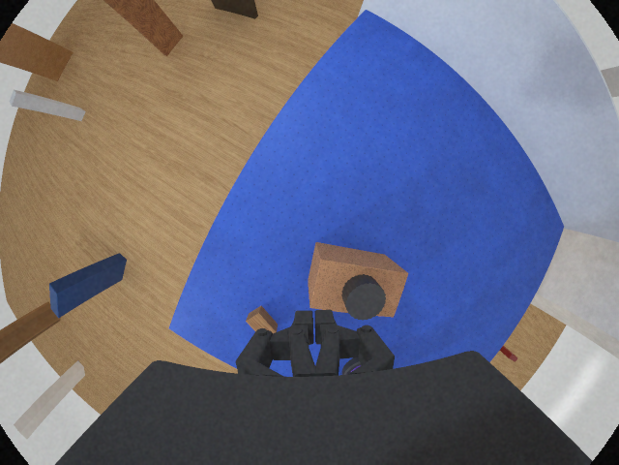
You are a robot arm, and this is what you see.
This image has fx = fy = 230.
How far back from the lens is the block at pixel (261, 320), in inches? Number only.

13.8

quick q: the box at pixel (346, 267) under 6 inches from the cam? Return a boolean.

false

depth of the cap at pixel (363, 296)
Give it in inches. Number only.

9.6

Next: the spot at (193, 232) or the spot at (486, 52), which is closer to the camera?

spot at (486, 52)

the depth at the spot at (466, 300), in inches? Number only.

15.5

